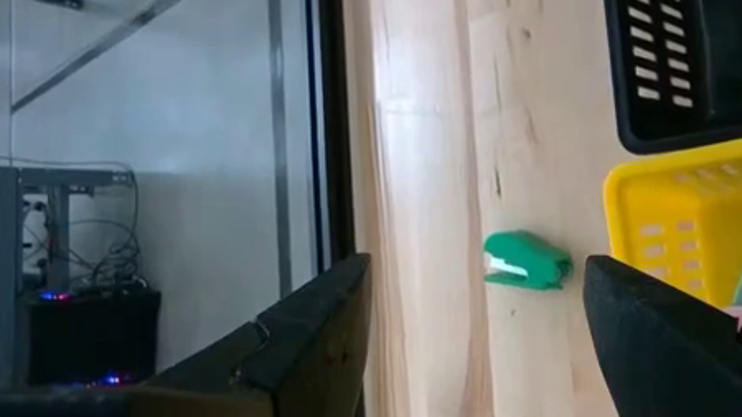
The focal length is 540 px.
**Question:** If a hand at the photo's centre retreats from the yellow bin at (690, 198), does it go left or right?
**Answer:** left

**Question:** For a grab at the centre of this view, which way should the robot correct to get the yellow bin at (690, 198), right or left?
**Answer:** right

